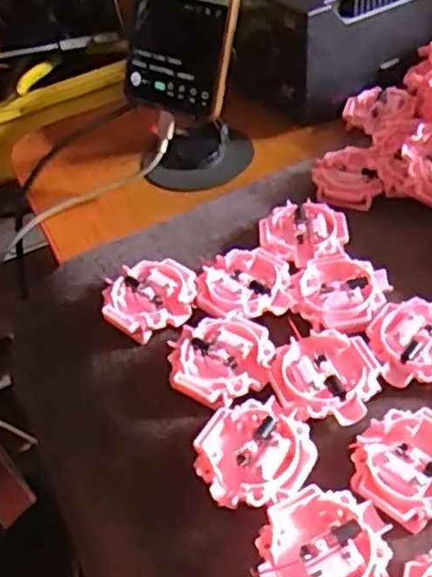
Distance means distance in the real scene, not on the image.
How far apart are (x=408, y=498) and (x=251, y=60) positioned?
1.181 ft

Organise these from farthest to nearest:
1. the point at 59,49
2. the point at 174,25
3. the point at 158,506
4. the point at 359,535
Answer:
the point at 59,49
the point at 174,25
the point at 158,506
the point at 359,535

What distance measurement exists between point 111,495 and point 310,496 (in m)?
0.103

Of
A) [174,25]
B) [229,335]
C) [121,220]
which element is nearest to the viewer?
[229,335]

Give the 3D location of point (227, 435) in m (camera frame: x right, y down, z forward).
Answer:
(0.006, 0.070, 0.322)

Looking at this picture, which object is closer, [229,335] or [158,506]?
[158,506]

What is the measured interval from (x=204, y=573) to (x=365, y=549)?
0.230 feet

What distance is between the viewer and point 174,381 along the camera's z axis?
0.347m

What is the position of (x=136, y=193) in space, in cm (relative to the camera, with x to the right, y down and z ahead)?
(-5.5, -6.6, 48.1)

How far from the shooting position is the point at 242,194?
0.471 metres

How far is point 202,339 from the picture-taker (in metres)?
0.358

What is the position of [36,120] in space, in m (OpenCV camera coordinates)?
(-0.153, -0.143, 0.595)

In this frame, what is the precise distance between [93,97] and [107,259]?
226 mm

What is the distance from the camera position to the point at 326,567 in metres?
0.267

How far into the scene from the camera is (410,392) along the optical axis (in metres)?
0.332

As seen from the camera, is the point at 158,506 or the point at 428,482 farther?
the point at 158,506

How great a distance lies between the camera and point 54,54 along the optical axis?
0.621 meters

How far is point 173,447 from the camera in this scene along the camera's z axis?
0.335 meters

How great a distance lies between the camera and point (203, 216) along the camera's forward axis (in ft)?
1.476

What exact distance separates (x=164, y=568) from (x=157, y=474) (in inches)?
1.76

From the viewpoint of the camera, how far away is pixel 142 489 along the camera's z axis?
328mm

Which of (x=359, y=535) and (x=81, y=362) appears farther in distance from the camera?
(x=81, y=362)

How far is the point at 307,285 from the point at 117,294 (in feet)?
0.356
